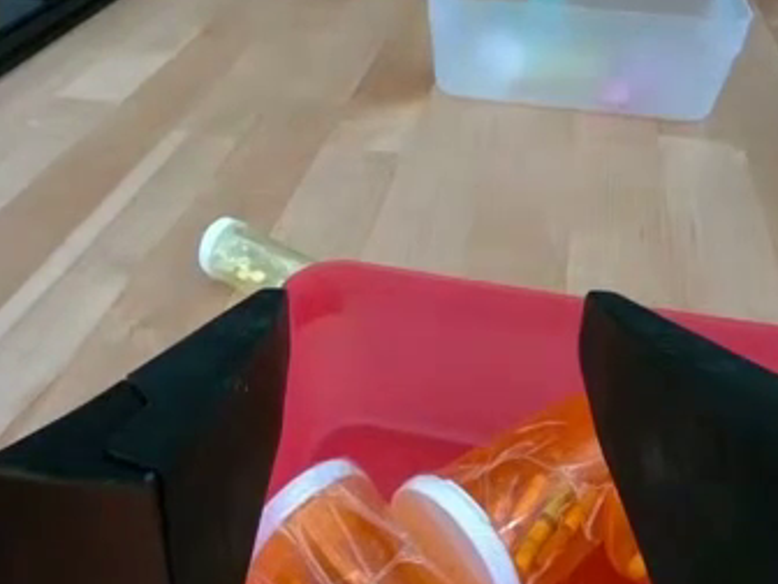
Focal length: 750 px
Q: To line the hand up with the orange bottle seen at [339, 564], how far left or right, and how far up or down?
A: 0.7 in to the left, then 3.5 in down
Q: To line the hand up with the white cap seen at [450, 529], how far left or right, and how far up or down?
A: 0.4 in to the right, then 3.2 in down
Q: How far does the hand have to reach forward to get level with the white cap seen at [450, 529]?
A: 1.9 in
